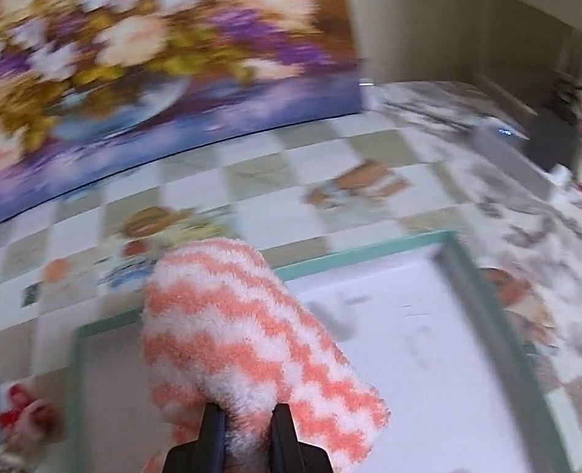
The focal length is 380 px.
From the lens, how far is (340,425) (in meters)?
0.116

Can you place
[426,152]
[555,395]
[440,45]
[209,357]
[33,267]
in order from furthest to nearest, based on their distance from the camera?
[440,45], [426,152], [33,267], [555,395], [209,357]

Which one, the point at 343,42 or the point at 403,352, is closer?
the point at 403,352

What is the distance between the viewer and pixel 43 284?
304 millimetres

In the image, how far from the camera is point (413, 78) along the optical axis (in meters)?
0.532

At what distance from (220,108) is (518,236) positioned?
1.080ft

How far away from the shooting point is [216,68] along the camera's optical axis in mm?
381

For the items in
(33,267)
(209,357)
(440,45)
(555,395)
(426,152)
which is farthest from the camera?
(440,45)

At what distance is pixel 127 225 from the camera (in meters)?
0.343

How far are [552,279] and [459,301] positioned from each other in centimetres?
10.5

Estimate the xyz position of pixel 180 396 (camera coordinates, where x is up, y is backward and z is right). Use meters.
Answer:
(-0.049, -0.106, -0.034)

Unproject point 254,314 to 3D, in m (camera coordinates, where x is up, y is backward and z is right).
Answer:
(-0.025, -0.119, -0.012)

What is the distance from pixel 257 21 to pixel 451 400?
1.294ft

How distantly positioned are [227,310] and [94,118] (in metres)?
0.356

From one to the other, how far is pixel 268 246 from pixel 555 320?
0.811 ft

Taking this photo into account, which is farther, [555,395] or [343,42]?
[343,42]

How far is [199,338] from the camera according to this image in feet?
0.361

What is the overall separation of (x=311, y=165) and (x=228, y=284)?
0.268m

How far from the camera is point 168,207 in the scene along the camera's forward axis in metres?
0.353

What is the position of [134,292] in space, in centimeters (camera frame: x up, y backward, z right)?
(-4.3, -28.8, -12.7)

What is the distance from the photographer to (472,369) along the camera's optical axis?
224 millimetres

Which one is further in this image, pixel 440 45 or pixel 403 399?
pixel 440 45

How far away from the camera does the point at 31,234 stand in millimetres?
358
